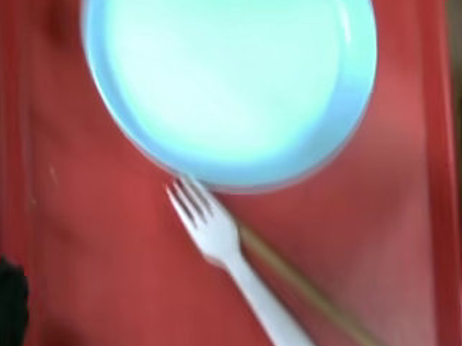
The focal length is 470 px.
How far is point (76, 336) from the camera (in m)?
0.25
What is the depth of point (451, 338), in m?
0.33
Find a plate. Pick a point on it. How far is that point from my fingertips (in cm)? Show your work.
Where the fingertips would meet: pixel (249, 286), depth ≈ 9.5 cm
Plate: pixel (228, 29), depth ≈ 29.3 cm
Ahead = object depth - fingertip depth = 29.3 - 9.5 = 19.8 cm
Right of the fingertips ≈ -1.6 cm
Down from the fingertips ≈ -9.3 cm
Distance = sqrt(ahead^2 + right^2 + down^2) = sqrt(19.8^2 + (-1.6)^2 + (-9.3)^2) = 21.9 cm
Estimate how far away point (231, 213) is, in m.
0.29
